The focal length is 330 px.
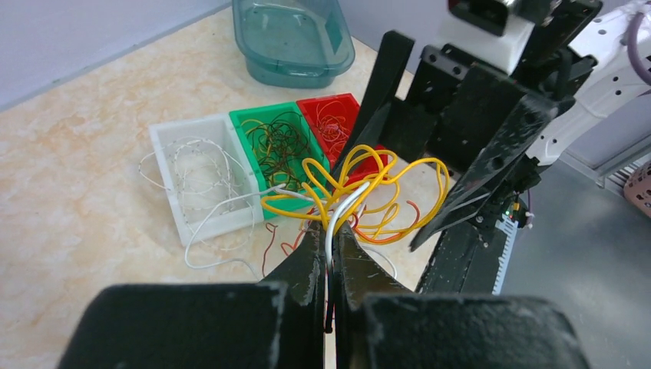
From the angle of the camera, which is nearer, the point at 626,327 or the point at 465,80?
the point at 465,80

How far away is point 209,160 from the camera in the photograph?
0.569 meters

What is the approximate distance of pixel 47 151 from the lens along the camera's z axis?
1.660 feet

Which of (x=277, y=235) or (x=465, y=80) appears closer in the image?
(x=465, y=80)

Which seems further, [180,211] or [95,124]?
[95,124]

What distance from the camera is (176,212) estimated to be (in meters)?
0.440

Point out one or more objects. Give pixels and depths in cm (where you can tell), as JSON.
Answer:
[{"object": "white bin", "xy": [192, 177], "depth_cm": 54.5}, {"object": "green bin", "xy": [277, 141], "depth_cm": 57.4}, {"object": "cables", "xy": [358, 181]}, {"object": "red bin", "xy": [334, 115], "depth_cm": 62.8}]

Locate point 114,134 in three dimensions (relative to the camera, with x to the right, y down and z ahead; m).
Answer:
(-0.364, -0.083, 0.551)

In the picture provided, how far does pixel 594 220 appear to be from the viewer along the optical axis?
29.35 inches

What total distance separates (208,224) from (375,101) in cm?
32.5

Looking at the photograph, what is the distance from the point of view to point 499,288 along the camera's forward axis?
582 millimetres

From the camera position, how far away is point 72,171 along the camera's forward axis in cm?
50.0

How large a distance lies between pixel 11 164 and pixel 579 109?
853 mm

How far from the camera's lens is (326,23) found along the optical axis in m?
0.834

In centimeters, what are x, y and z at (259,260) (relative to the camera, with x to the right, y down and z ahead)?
(-10.8, 11.6, 50.4)

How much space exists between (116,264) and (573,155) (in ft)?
3.351

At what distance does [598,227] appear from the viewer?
736 millimetres

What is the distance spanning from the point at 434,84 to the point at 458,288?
0.424 metres
